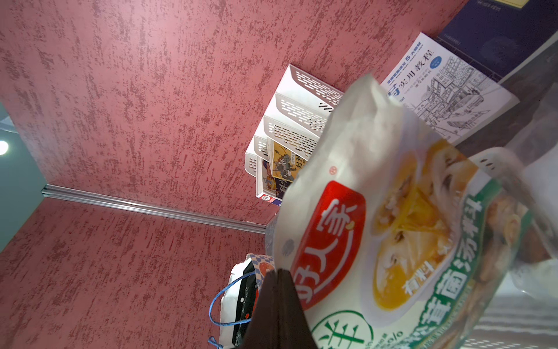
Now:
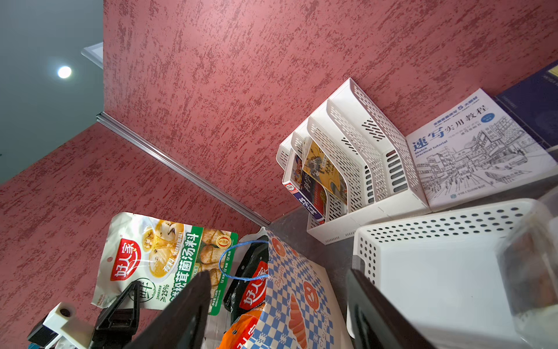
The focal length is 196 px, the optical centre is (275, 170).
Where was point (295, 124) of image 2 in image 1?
[253, 128]
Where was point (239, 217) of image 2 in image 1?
[233, 233]
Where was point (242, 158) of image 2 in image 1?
[214, 177]
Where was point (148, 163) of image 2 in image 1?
[118, 217]
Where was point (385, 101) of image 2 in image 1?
[333, 75]
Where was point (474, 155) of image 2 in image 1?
[432, 106]
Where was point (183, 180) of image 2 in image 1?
[163, 220]
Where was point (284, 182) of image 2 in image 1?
[258, 195]
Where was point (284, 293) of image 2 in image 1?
hidden
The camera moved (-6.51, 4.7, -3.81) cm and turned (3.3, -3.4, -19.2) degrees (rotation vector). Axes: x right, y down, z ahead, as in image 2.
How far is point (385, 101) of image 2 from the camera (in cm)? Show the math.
Same point in image 1: (333, 75)
Lens distortion: small, but non-square pixels can throw off triangulation
Estimated depth ≈ 55.9 cm
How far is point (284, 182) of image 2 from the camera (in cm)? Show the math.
Same point in image 1: (258, 195)
Lens distortion: small
Without the rotation = (258, 195) rotated by (-3.3, 3.4, 19.2) degrees = (260, 201)
Parallax in x = 260 − 284 = -24 px
Pixels from centre = 260 − 275 = -15 px
Depth = (focal length × move right − pixels from centre × move ahead) ÷ parallax = (196 × (-6.51) − (-15) × (-3.81)) ÷ (-24) = (-1275.96 − 57.15) ÷ (-24) = -1333.11 ÷ (-24) = 55.5 cm
